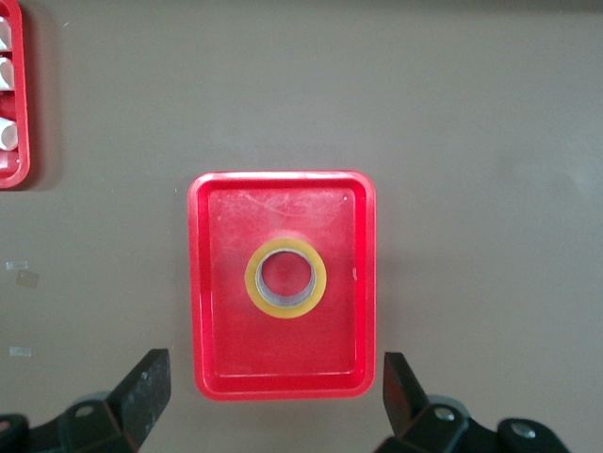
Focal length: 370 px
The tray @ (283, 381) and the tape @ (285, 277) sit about 16 centimeters from each other.
